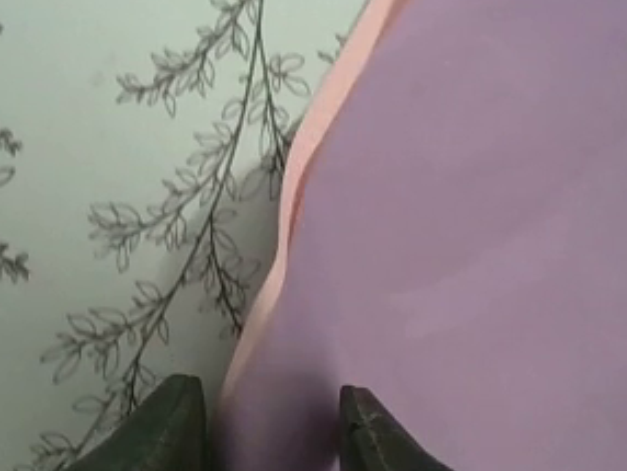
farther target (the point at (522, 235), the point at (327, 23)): the point at (522, 235)
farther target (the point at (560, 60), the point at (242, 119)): the point at (560, 60)
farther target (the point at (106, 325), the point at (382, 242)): the point at (382, 242)
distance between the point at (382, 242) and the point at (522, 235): 3.6 centimeters
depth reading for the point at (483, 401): 18.2 centimeters
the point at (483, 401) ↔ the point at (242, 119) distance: 8.0 centimeters
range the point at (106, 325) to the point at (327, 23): 6.7 centimeters
